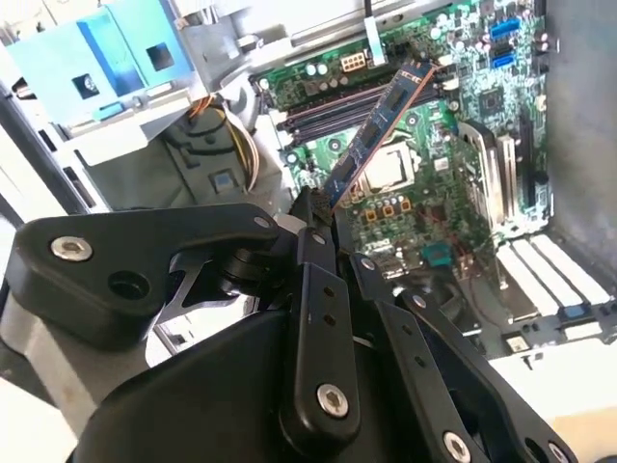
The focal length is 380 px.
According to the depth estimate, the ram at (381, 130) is 5.7 inches from the camera.
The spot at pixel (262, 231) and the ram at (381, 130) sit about 2.6 inches from each other.
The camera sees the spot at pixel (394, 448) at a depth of 2.6 inches.
